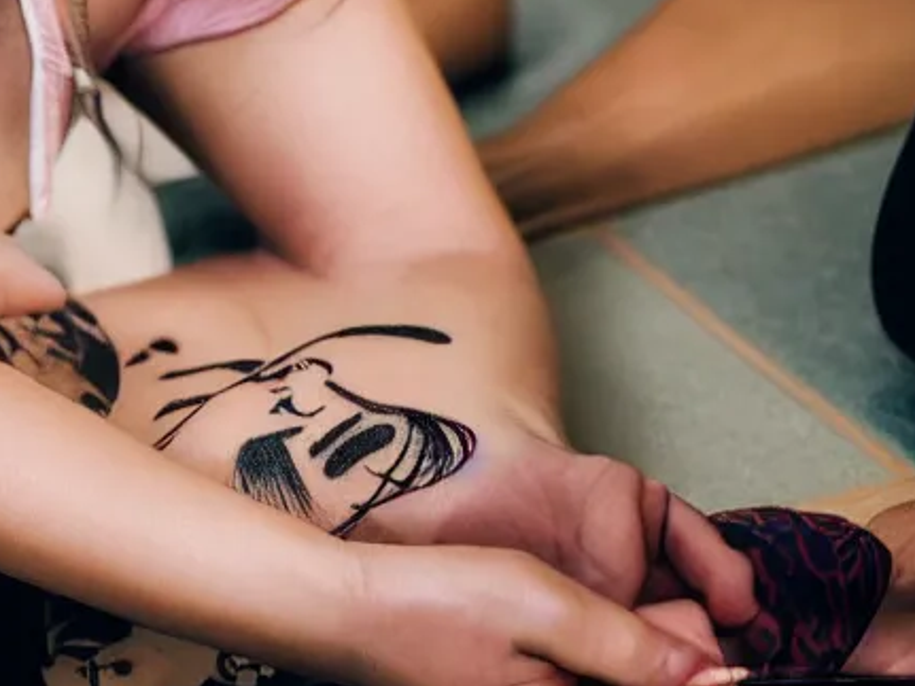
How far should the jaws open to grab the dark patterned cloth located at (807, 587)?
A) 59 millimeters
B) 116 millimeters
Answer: A)
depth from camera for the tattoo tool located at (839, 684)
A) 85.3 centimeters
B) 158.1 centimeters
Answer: A)
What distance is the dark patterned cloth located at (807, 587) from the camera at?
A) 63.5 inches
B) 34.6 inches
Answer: B)
